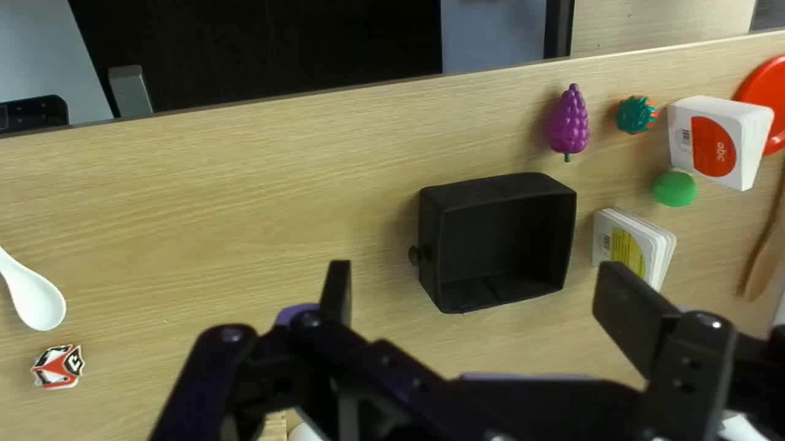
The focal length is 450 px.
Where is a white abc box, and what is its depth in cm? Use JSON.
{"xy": [715, 141], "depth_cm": 52.7}
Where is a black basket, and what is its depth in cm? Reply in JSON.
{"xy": [497, 192], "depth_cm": 50.4}
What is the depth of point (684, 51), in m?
0.542
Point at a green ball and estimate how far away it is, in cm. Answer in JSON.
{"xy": [674, 188], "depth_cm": 59.0}
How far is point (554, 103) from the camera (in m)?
0.528
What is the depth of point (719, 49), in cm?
55.3
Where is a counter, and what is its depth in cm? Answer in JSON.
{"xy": [215, 202], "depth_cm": 47.3}
